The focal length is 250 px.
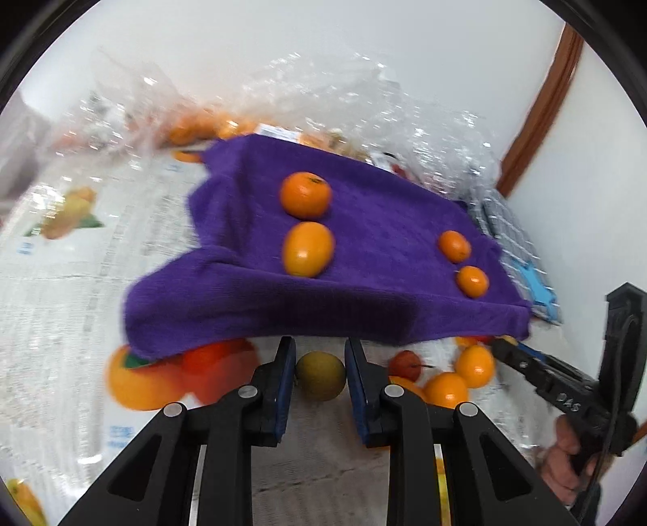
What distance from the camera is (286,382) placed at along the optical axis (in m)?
0.087

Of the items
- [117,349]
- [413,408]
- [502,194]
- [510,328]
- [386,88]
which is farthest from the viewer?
[502,194]

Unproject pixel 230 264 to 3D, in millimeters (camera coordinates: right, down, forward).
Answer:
(-43, -7, 115)

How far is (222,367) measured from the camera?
0.376ft

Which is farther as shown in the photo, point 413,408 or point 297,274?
point 297,274

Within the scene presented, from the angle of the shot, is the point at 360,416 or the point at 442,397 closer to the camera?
the point at 360,416

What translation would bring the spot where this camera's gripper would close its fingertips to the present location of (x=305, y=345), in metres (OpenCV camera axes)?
(-0.009, 0.004, 0.012)

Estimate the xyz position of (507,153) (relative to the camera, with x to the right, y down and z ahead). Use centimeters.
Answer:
(54.7, -37.2, 50.3)

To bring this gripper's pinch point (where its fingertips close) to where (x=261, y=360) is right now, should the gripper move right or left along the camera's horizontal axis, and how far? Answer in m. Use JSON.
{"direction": "left", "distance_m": 0.031}

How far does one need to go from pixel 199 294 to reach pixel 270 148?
20.3 cm

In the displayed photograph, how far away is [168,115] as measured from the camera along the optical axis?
200 millimetres

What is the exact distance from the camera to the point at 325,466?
0.321 feet

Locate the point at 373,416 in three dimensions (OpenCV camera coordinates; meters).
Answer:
(0.017, 0.045, 0.072)

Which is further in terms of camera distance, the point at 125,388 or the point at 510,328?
the point at 510,328

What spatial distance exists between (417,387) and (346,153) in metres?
0.310

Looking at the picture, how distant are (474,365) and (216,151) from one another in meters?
0.308

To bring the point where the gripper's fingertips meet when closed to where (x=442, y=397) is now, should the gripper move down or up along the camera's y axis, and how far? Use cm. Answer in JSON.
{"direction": "down", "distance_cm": 3.5}

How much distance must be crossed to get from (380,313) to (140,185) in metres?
0.231

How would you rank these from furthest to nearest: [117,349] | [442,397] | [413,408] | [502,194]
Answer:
[502,194] → [442,397] → [117,349] → [413,408]

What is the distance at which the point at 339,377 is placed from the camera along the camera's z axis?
0.353 ft

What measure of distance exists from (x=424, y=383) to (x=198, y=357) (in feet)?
0.477

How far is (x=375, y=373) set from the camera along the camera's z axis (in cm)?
9.0

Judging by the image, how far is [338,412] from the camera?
122mm

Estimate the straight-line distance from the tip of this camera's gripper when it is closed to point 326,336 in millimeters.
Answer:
21

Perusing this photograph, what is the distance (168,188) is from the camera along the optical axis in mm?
185

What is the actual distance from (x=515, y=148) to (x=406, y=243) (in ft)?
2.027

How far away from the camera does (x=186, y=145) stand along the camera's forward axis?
24.6cm
